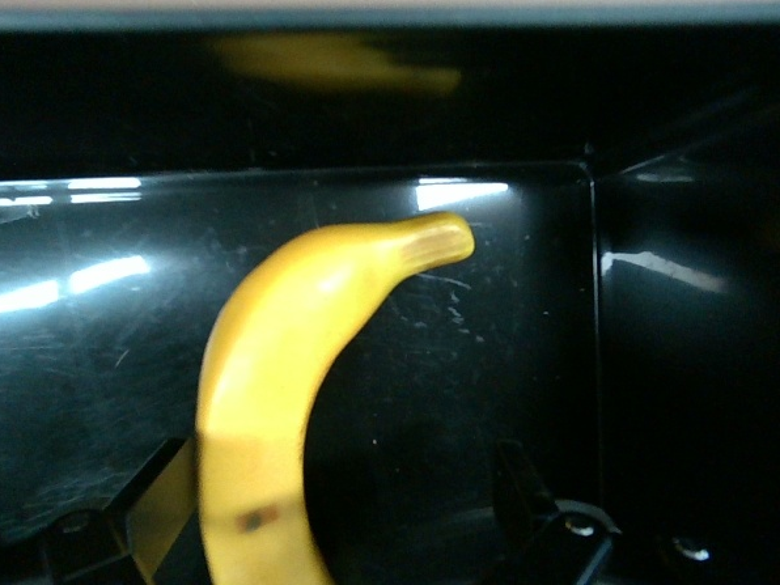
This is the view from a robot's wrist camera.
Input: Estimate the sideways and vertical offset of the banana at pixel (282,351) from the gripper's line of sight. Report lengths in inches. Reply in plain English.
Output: Centering the claw on the banana at pixel (282,351) means moving it 0.6 inches left and 1.7 inches up.
